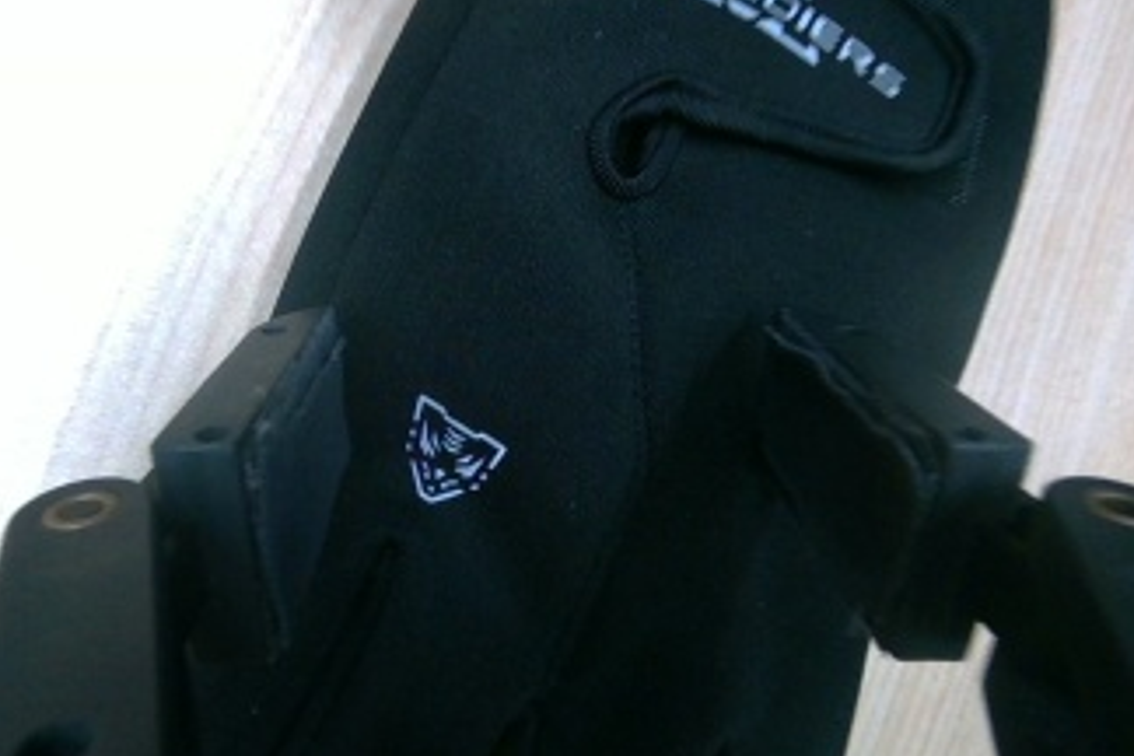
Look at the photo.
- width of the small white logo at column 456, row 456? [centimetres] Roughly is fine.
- 1 cm
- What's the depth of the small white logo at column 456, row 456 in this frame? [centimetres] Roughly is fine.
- 10 cm
